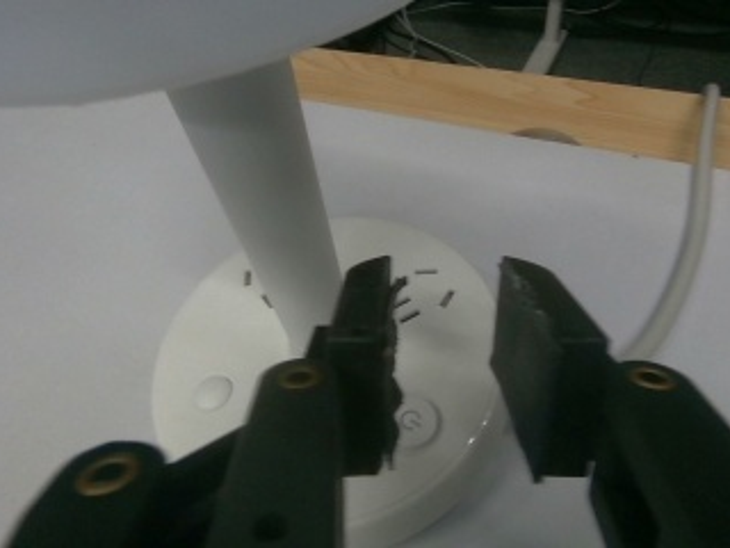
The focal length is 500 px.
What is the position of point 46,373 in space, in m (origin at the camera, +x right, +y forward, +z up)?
(-0.128, 0.208, -0.040)

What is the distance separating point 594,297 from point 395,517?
11.8 centimetres

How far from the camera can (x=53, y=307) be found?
230 mm

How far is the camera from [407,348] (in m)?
0.156

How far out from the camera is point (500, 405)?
0.144m

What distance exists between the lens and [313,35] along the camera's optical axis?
0.056 m

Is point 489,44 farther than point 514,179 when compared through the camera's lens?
Yes

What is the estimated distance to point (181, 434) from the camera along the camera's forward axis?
150 millimetres

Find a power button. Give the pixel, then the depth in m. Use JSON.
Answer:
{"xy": [416, 423], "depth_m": 0.140}

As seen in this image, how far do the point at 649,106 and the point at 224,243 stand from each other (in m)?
0.266

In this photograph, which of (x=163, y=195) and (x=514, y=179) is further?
(x=163, y=195)

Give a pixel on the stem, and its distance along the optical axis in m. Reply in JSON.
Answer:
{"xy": [256, 172], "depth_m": 0.100}

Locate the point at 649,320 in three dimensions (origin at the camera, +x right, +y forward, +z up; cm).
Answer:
(10.8, 18.2, -1.8)

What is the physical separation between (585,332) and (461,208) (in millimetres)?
166

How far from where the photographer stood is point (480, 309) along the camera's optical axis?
0.163 metres

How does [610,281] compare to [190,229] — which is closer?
[610,281]

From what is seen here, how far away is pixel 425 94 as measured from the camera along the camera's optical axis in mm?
337

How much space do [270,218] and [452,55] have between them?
148.8 centimetres

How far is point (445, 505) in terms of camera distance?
136mm
